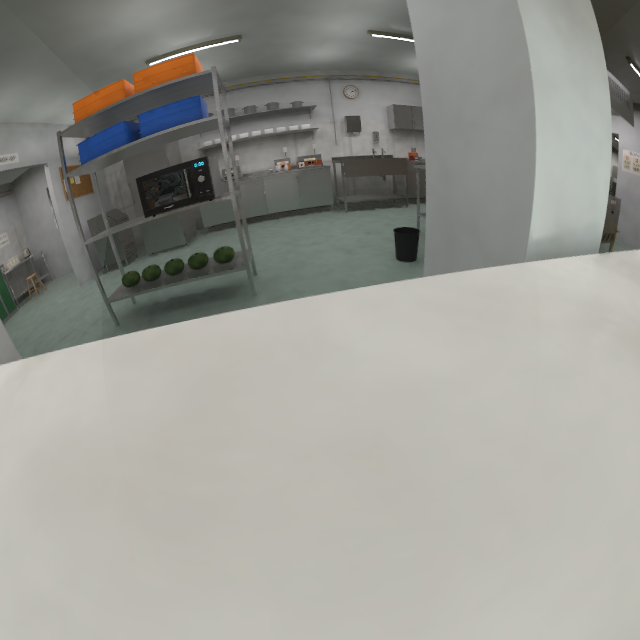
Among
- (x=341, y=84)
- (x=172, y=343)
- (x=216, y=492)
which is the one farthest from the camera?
(x=341, y=84)

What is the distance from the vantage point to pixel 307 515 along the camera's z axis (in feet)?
0.440

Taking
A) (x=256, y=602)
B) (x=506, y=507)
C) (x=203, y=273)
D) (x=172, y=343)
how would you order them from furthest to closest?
1. (x=203, y=273)
2. (x=172, y=343)
3. (x=506, y=507)
4. (x=256, y=602)

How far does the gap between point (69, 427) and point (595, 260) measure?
936 mm

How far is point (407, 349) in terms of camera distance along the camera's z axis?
251 mm

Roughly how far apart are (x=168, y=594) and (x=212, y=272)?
2054mm

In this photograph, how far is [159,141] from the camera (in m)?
1.510

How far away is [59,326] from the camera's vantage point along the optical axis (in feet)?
7.094

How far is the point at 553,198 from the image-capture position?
0.501 meters

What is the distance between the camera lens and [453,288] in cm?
34.0

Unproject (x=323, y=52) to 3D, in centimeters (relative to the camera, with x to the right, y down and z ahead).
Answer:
(5.4, -410.1, 286.1)

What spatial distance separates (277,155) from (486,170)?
4.827m

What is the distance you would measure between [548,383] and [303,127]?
5227mm

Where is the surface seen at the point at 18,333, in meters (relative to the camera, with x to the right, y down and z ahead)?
(-4.226, 0.189, 2.234)

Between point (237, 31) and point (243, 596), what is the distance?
4.000m

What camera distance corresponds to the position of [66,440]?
6.85 inches

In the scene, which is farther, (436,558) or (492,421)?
(492,421)

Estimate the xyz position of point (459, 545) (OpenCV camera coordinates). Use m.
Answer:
(0.076, 0.123, 0.103)

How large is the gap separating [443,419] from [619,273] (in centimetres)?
59.9

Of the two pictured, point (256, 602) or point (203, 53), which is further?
point (203, 53)

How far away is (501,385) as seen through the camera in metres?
0.194

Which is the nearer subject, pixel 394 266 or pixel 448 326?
pixel 448 326

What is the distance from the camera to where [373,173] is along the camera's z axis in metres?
4.082
